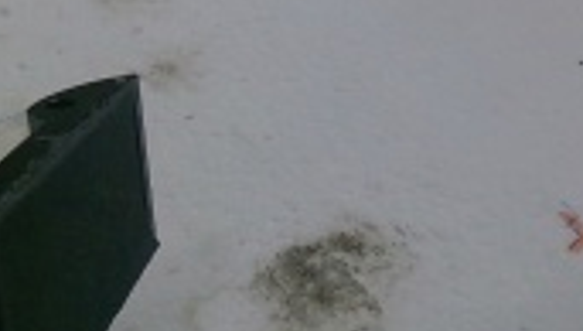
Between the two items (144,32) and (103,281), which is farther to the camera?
(144,32)

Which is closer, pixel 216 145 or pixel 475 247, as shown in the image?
pixel 475 247

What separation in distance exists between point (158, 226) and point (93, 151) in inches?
2.66

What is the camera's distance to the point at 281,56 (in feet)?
0.64

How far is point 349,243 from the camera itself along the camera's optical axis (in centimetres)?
14.9

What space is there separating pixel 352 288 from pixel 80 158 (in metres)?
0.07

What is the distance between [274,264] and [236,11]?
8.9cm

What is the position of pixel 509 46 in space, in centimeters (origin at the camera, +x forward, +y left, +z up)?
(19.8, -6.1, 3.3)

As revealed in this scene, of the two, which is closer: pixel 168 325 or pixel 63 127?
pixel 63 127

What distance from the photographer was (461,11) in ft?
0.69

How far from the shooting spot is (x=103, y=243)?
0.292ft

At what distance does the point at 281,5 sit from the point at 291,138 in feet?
0.18

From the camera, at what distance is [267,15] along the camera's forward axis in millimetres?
207

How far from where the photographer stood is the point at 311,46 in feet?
0.65

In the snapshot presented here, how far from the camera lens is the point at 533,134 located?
17.2 cm

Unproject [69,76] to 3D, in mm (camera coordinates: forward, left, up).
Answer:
(187, 54, 22)

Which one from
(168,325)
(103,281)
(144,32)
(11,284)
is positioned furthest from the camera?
(144,32)

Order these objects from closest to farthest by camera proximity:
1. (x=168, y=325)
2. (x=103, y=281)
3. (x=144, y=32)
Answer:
1. (x=103, y=281)
2. (x=168, y=325)
3. (x=144, y=32)

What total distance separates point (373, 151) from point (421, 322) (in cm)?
4.5

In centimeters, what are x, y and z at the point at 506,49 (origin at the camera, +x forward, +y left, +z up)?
(19.7, -5.9, 3.2)

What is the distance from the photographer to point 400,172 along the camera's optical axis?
0.537 ft

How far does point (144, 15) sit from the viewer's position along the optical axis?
0.678ft

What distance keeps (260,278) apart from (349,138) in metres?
0.04
